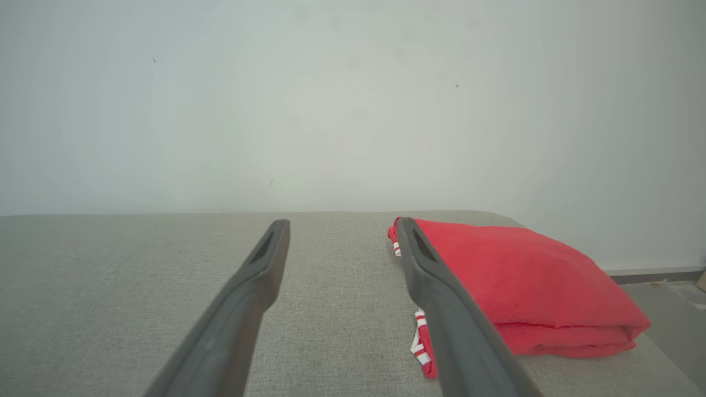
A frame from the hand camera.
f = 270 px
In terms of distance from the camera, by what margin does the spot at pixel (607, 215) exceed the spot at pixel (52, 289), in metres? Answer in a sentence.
It's 0.380 m farther away.
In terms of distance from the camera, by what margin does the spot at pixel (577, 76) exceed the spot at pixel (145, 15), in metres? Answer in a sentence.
It's 0.079 m farther away.
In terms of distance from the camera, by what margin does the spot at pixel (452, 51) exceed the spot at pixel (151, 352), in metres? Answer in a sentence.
It's 0.260 m farther away.
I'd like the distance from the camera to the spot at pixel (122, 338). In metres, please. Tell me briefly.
Somewhere near 0.234 m.
